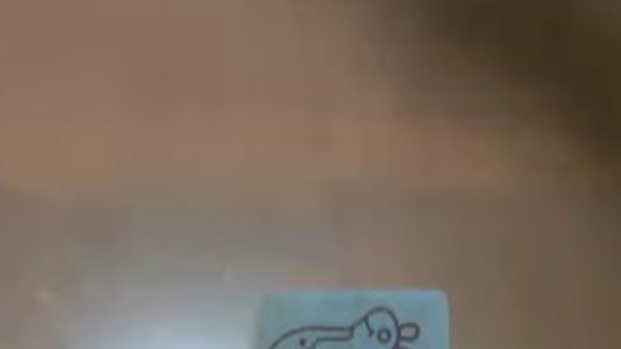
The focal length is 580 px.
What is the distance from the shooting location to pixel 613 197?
0.32m

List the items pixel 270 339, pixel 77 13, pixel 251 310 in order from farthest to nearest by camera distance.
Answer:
pixel 77 13
pixel 251 310
pixel 270 339

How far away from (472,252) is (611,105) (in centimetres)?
11.8

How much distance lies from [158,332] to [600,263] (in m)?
0.25

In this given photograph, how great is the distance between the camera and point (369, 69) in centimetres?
33.2

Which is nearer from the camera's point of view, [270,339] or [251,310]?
[270,339]

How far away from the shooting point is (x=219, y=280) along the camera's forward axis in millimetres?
319

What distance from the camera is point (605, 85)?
32.7 cm

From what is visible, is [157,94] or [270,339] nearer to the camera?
[270,339]

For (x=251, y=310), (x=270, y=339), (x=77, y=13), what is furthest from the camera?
(x=77, y=13)

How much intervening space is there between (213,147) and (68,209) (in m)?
0.09

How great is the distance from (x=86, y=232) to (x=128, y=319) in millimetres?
54

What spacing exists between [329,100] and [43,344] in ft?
0.68

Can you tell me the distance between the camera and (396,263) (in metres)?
0.32

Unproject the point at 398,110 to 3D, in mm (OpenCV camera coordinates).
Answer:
(50, -36, 329)

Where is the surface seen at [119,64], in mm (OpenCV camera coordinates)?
(-107, -62, 336)

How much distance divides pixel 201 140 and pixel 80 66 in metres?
0.08

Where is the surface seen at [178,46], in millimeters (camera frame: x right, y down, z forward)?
(-74, -72, 337)

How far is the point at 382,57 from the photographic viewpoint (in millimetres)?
333

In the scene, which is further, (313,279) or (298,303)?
(313,279)

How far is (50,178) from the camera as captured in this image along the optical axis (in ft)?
1.08

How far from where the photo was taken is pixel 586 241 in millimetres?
316

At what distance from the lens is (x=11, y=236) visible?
0.33 metres
